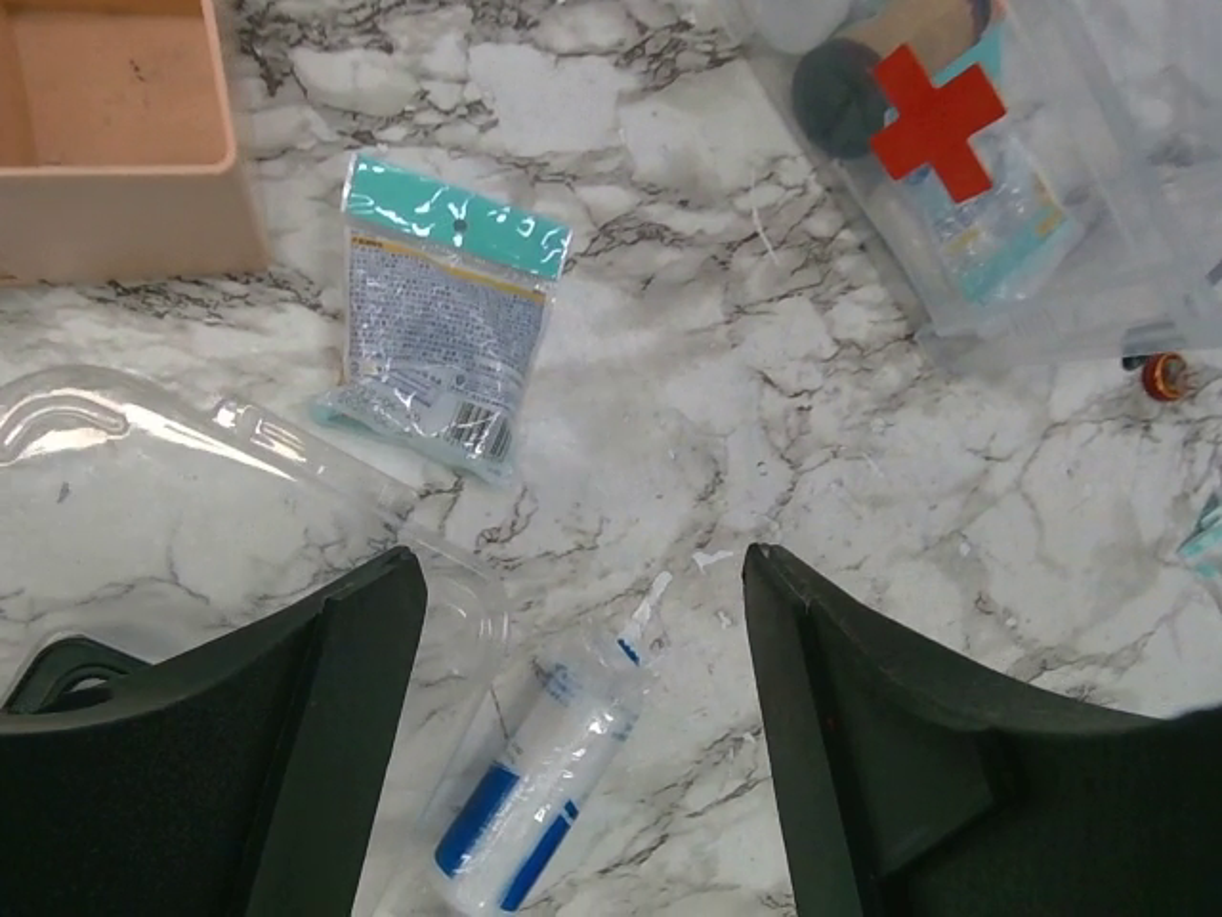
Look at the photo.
With pixel x growing to the right, is the x of the teal header minus the x of the red cross positive or negative?
negative
Which side edge of the image is the red cross not nearer to than the teal header, right or left?
left
